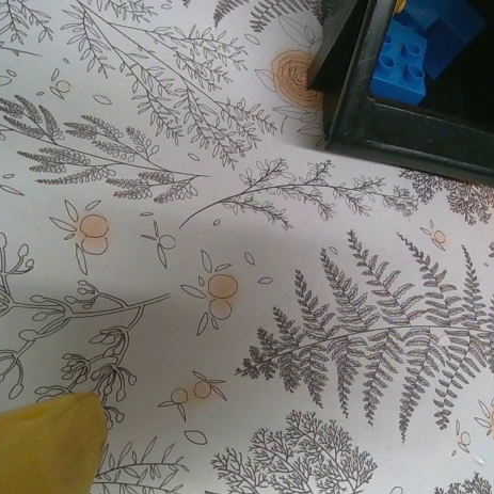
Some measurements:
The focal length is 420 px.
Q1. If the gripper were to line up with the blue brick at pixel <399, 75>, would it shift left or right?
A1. That's right.

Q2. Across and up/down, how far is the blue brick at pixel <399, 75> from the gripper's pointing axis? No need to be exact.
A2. Shift 4 centimetres right and 6 centimetres up.

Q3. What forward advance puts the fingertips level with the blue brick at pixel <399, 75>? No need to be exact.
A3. 15 centimetres or so.

